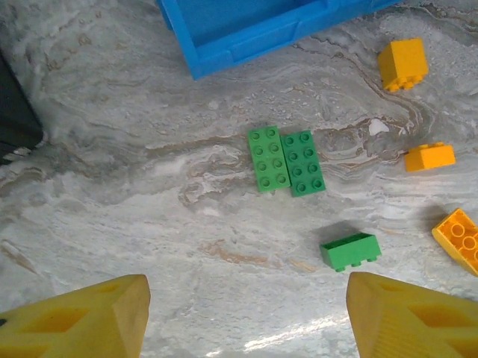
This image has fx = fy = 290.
In this frame rotated by 180 degrees, is the orange-yellow brick at (402, 61) to the right or left of the green studded plastic brick at (264, 139)? -> Left.
Using clock directions with 12 straight ahead, is the orange-yellow brick at (402, 61) nearer 9 o'clock or 3 o'clock for someone behind the camera facing the same way? -> 3 o'clock.
